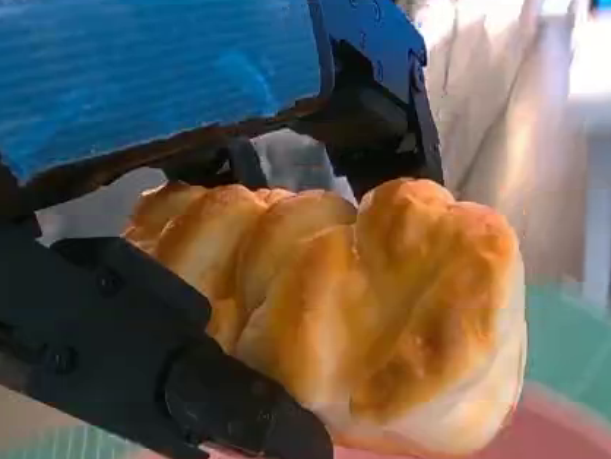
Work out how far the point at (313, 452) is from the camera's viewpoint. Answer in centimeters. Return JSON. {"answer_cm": 12.2}
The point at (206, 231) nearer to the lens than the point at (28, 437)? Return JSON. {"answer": true}
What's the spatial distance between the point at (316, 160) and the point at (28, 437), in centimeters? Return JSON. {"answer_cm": 96.3}
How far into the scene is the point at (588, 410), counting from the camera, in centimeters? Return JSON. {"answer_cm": 32.7}
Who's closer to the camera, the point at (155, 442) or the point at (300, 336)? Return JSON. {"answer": "point at (155, 442)"}
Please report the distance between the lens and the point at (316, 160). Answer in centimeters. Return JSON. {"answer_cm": 128.8}
